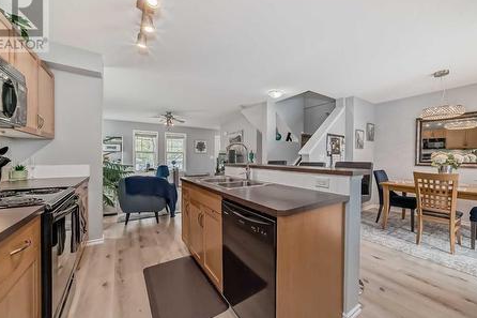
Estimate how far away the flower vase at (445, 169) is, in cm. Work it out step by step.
Edges: (437, 169), (454, 169)
Actual span ≈ 25.2 cm
Span in the image = 454 - 437 = 17 px
Focal length ≈ 210 px
Distance = focal length · actual span / span in the image = 210 · 25.2 / 17 = 311.3 cm
